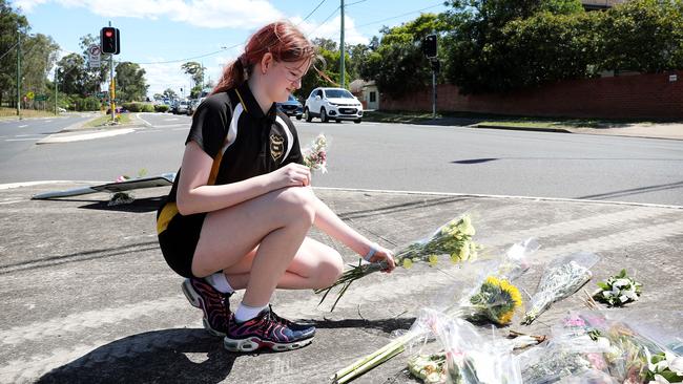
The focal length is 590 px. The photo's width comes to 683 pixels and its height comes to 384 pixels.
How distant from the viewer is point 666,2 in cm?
2639

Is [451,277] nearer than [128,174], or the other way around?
[451,277]

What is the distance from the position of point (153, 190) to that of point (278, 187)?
15.9 ft

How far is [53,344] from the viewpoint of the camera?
2635 millimetres

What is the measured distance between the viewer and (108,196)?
21.2 feet

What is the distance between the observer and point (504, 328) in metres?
2.78

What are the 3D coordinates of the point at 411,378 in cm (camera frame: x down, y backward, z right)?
(72, -229, 27)

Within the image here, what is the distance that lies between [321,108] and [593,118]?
1313 cm

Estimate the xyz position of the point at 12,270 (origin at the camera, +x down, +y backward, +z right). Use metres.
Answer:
(0.50, -3.78, -2.10)

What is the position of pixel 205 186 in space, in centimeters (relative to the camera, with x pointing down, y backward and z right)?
(-2, -236, -54)

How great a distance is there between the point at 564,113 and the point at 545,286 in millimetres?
30324

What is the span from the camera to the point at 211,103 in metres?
2.41

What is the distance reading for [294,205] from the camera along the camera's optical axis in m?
2.41

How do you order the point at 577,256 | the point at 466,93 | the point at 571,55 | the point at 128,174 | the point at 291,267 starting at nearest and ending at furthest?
the point at 291,267 < the point at 577,256 < the point at 128,174 < the point at 571,55 < the point at 466,93

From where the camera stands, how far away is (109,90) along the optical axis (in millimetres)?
25562

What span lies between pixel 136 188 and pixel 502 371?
179 inches

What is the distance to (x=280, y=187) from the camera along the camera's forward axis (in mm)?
2402

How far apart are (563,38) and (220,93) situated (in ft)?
103

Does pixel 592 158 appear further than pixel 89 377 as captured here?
Yes

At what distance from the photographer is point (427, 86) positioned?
44.3 meters

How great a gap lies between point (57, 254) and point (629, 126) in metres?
22.3

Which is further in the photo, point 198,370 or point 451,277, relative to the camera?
point 451,277

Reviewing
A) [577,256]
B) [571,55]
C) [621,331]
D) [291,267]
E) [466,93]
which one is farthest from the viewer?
[466,93]
